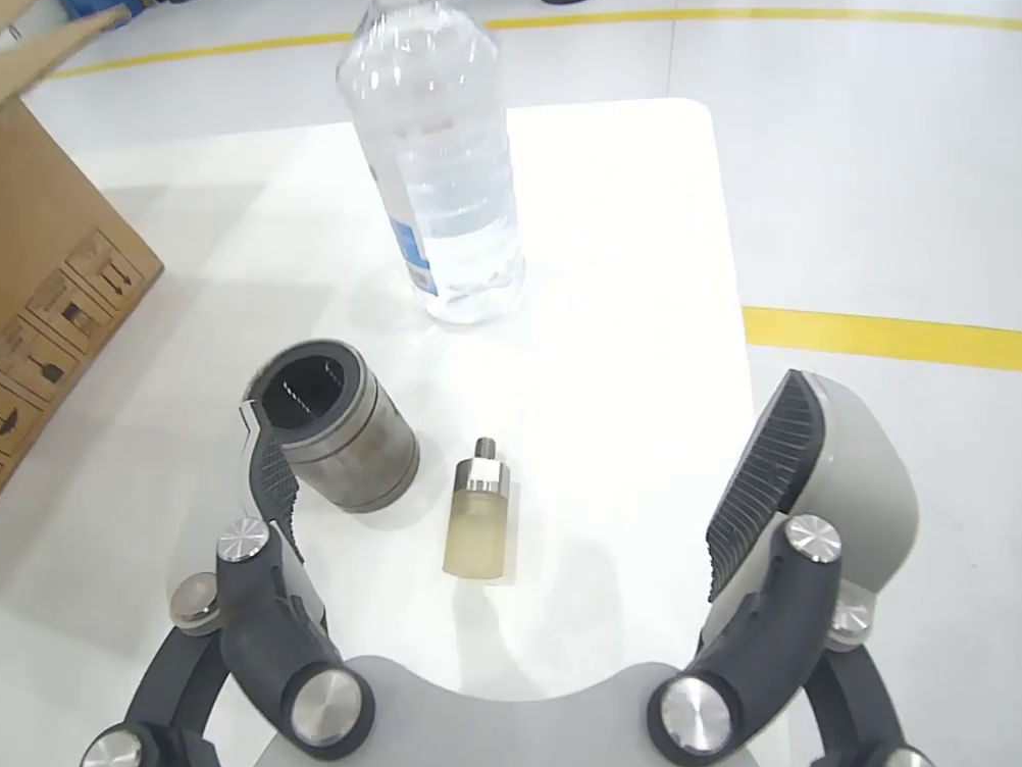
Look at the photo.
Can the hand, opened 0.45 inches, get around the plug? (Y/N) N
Work out how far the plug at (x=481, y=518) is from the counter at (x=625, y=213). Measure in inches. Leave out the unit. 8.6
Check the length of the plug. Measure in inches. Leave out the unit. 2.3
The counter and the plug: which of them is farther from the lens? counter
